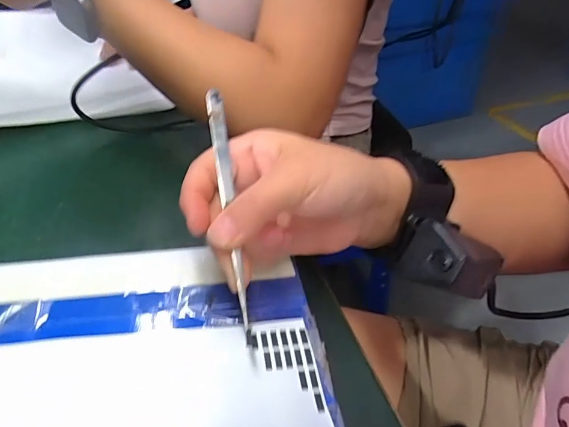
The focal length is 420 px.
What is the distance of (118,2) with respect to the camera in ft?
0.870

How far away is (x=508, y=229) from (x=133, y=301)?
9.31 inches

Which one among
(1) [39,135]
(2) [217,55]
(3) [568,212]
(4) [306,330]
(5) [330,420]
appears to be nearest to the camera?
(5) [330,420]

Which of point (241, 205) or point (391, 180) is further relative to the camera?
point (391, 180)

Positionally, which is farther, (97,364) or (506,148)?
(506,148)

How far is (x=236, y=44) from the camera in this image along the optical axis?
282 millimetres

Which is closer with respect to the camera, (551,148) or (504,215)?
(504,215)

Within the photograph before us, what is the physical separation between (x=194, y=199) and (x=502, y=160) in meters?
0.241

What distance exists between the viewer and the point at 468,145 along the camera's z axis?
2.121 m

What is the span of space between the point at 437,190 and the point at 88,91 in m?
0.328

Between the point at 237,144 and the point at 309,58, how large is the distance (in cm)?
11.3

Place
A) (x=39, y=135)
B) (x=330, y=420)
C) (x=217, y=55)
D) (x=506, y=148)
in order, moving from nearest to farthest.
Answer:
(x=330, y=420)
(x=217, y=55)
(x=39, y=135)
(x=506, y=148)

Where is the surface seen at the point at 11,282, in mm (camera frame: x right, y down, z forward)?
(-163, 41, 229)

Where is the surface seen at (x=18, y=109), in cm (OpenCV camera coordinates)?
(-23.9, -9.3, 34.6)

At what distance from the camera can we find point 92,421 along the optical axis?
0.589ft

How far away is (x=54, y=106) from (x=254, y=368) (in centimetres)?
30.5

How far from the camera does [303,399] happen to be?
198mm

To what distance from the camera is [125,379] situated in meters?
0.196

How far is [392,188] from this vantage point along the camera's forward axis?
23.6 centimetres

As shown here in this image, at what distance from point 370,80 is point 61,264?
1.483 ft

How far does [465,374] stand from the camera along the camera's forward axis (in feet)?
1.128

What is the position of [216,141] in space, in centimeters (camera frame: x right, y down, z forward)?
(-3.9, -4.1, 23.0)

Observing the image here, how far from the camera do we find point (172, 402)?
7.52 inches
